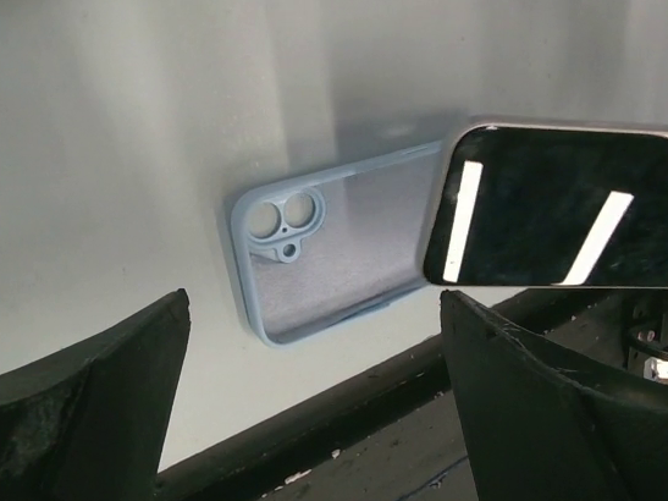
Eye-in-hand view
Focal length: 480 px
what is distance of pixel column 631, row 258 to the camera
I need it in meters. Answer: 0.197 meters.
Give me the range from the camera to pixel column 338, row 368. I need it in meters. Answer: 0.254 meters.
Which one is closer to the lens, pixel column 156, row 336 or pixel column 542, row 440, in this image? Answer: Pixel column 542, row 440.
